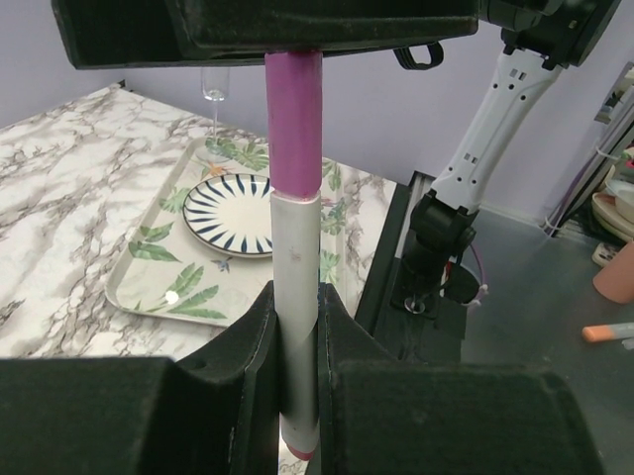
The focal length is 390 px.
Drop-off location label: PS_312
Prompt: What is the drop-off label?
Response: The drop-off label is PS_312.

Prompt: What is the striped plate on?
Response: The striped plate is on a tray with a leaf pattern.

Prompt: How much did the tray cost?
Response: I can't tell the tray's price from the photo.

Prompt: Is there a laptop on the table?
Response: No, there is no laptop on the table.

Prompt: Okay, the spot at (293, 130) versus the leaf-patterned tray at (149, 283): which one's closer to the camera?
Response: the spot at (293, 130)

